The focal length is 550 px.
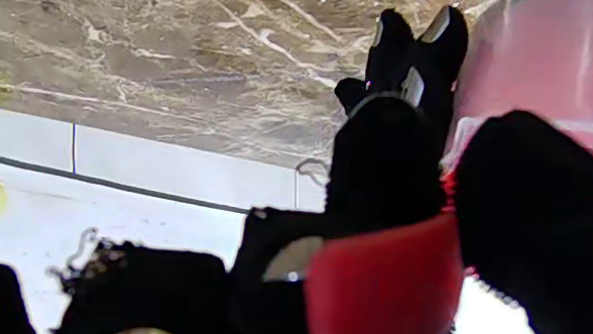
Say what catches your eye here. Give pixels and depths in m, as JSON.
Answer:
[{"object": "red handle", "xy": [381, 297], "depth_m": 0.073}]

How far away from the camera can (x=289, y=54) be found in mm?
435

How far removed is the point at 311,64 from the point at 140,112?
0.630ft

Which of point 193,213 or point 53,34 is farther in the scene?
point 193,213

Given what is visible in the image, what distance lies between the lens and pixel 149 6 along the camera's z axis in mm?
360

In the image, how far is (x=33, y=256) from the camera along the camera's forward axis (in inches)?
24.47

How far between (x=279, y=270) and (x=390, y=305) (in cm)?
1.6

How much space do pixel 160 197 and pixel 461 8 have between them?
53.8cm

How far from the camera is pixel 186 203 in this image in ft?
2.73

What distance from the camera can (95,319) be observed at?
0.206ft

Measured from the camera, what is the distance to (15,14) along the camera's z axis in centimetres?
36.4

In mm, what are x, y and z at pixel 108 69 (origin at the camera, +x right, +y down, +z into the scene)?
(-152, -78, 447)

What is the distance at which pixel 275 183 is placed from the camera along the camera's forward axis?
3.296 ft

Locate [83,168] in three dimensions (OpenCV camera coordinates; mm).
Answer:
(-280, 2, 713)

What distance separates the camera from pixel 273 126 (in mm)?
605

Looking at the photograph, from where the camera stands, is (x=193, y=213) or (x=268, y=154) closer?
(x=268, y=154)

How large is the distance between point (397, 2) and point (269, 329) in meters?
0.33

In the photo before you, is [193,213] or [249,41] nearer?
[249,41]
